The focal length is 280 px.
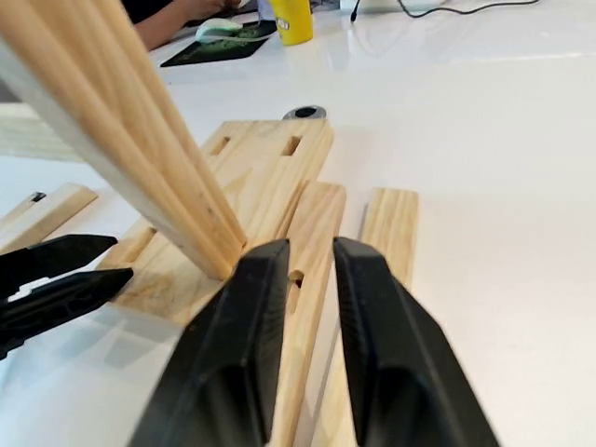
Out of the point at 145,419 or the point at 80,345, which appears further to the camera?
the point at 80,345

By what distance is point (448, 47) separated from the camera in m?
0.407

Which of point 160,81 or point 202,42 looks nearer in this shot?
point 160,81

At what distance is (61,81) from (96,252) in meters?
0.195

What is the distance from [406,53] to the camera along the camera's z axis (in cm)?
42.3

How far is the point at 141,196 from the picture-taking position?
0.394 feet

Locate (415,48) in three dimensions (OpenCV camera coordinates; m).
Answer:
(0.171, -0.283, 0.425)

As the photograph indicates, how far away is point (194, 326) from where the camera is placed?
6.4 cm

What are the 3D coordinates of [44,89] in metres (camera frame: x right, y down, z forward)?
(-0.076, -0.044, 0.083)

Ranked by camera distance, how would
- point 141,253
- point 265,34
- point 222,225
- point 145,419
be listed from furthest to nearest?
point 265,34
point 141,253
point 222,225
point 145,419

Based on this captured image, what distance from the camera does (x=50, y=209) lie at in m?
0.309

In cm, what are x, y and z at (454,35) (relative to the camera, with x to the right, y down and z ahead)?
(23.3, -30.7, 42.9)

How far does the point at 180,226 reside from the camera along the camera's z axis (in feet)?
0.465

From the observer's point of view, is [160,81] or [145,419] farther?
[160,81]

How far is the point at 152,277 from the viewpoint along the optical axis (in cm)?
20.4

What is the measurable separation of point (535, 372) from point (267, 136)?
0.278 m

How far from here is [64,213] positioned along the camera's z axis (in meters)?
0.315

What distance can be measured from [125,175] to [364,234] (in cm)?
14.4

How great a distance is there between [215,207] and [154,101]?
0.063 meters

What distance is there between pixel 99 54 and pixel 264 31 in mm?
708

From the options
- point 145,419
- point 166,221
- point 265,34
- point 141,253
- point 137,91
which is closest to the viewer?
point 145,419

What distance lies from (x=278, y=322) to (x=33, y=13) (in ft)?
0.351

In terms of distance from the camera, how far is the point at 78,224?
310mm
